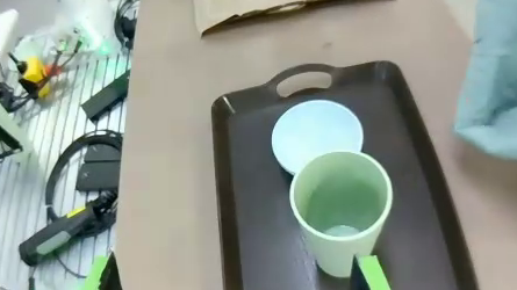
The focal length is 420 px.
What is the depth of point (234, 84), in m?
0.692
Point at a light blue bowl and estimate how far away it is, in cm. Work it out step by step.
Location: (315, 128)
Endpoints: (271, 147), (357, 117)
Size in the image = √((357 − 271)² + (147 − 117)²) = 91 px
Actual size ≈ 11.6 cm
Distance from the camera = focal length × actual size / size in the image = 420 × 11.6 / 91 = 53.5 cm
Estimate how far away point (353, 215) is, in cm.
44.8
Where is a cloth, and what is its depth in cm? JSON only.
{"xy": [511, 114], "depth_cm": 40.9}
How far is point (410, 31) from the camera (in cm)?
63.0
